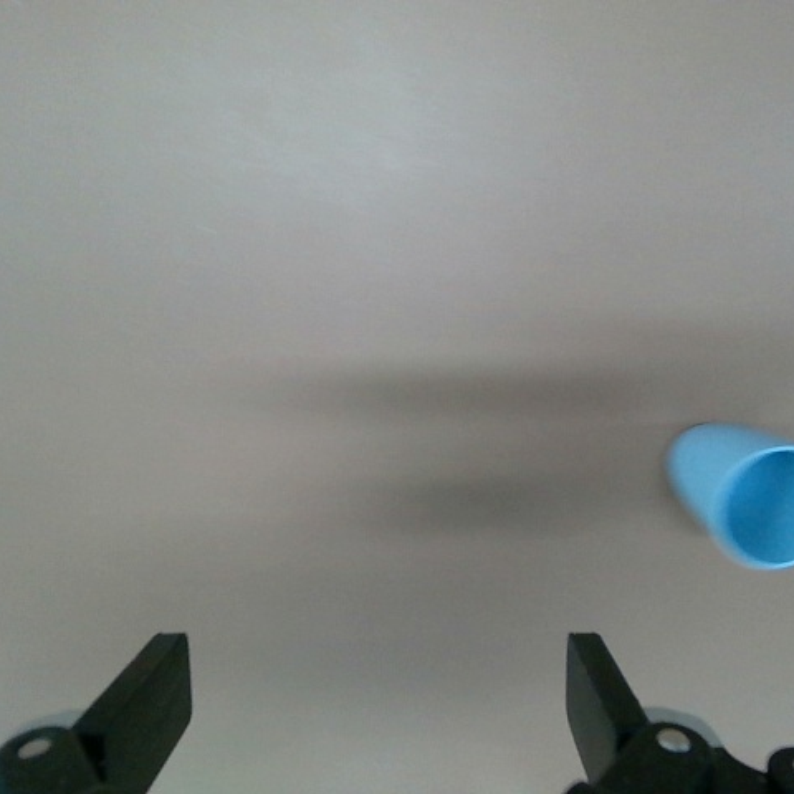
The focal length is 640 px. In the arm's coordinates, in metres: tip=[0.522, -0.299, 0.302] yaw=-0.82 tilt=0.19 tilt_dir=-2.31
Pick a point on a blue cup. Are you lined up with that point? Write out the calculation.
Blue cup: pixel (770, 497)
Going straight down, the gripper lands at: (398, 370)
Error right in the picture: about 0.261 m
Error up in the picture: about -0.086 m
Picture right, in the arm's axes = (cos(yaw), sin(yaw)) = (cos(-0.82), sin(-0.82)) = (0.682, -0.731)
Picture up, in the arm's axes = (-sin(yaw), cos(yaw)) = (0.731, 0.682)
Move = error right * picture right + error up * picture up = 0.261 * (0.682, -0.731) + (-0.086) * (0.731, 0.682) = (0.115, -0.249) m
New position = tip + move = (0.522, -0.299) + (0.115, -0.249) = (0.637, -0.548) m
Length of the move = sqrt(0.115^2 + (-0.249)^2) = 0.274 m
Lined up (within 0.02 m)? 0.274 >= 0.02, so no
